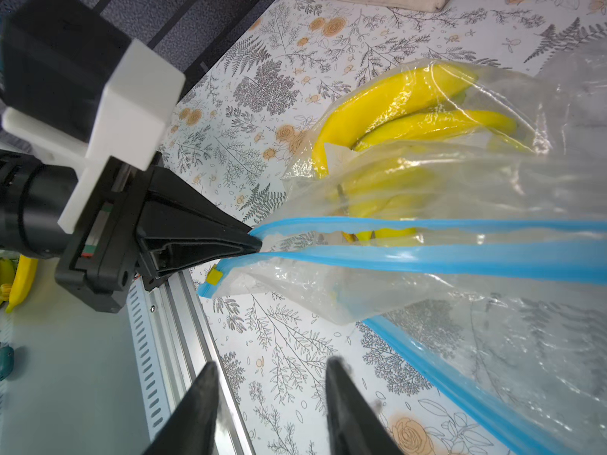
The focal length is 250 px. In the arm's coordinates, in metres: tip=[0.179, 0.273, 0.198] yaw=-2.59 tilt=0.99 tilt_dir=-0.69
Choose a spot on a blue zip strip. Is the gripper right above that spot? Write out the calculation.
Blue zip strip: at (521, 435)
Spot straight below the gripper: (355, 367)
Error right in the image ≈ 0.112 m
Error up in the image ≈ -0.041 m
Image right, in the arm's axes = (cos(yaw), sin(yaw)) = (cos(-2.59), sin(-2.59)) = (-0.852, -0.524)
Image up, in the arm's axes = (-sin(yaw), cos(yaw)) = (0.524, -0.852)
Move = error right × image right + error up × image up = 0.112 × (-0.852, -0.524) + (-0.041) × (0.524, -0.852) = (-0.117, -0.024) m
New position = tip + move = (0.179, 0.273) + (-0.117, -0.024) = (0.062, 0.249) m
Length of the move = √((-0.117)² + (-0.024)²) = 0.119 m
Lined up (within 0.02 m)? 0.119 ≥ 0.02, so no
